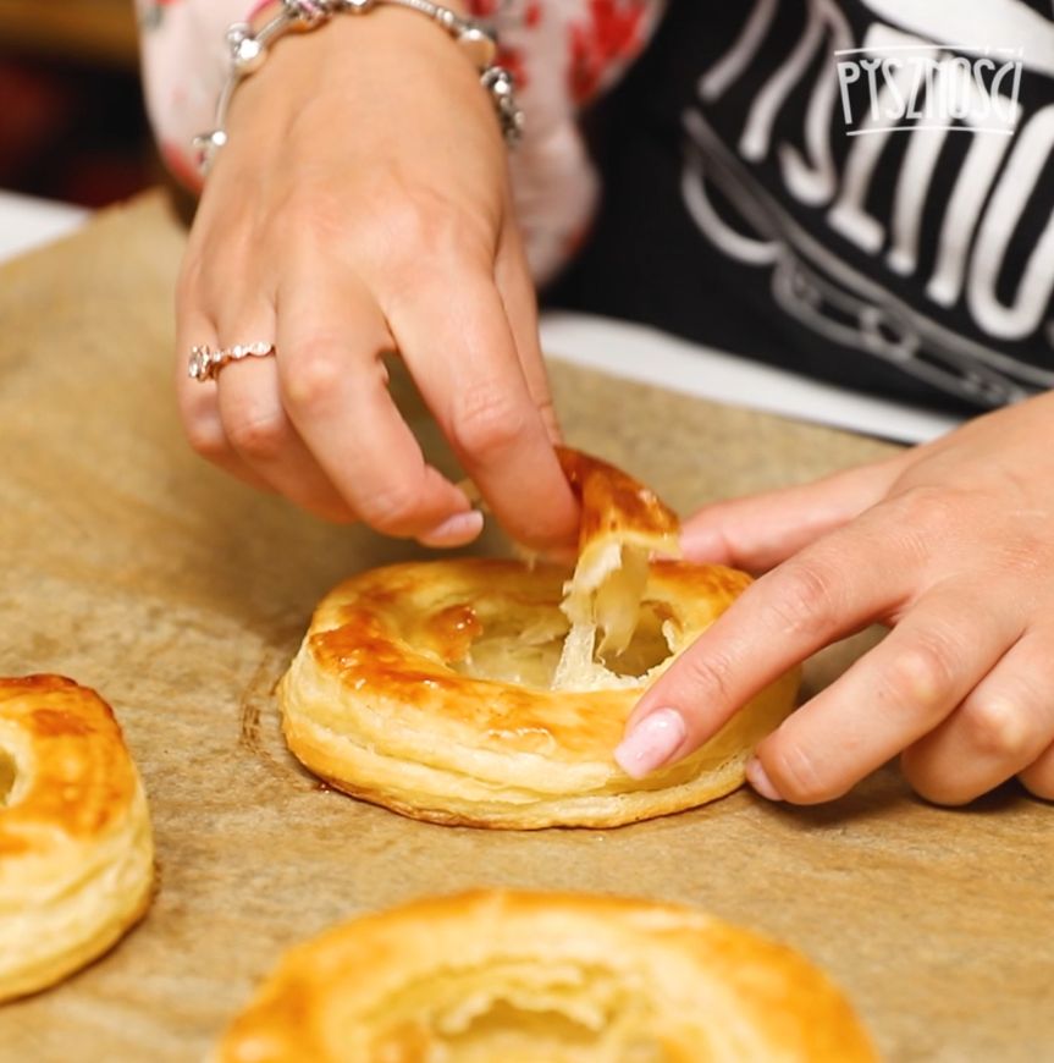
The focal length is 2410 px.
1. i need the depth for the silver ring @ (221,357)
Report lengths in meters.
about 0.488 m
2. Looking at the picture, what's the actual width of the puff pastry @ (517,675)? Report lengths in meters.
about 0.107 m
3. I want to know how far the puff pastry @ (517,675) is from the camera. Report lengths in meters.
about 0.534 m
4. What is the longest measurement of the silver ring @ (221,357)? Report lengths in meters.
about 0.018 m
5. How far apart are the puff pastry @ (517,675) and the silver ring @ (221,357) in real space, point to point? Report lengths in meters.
about 0.101 m
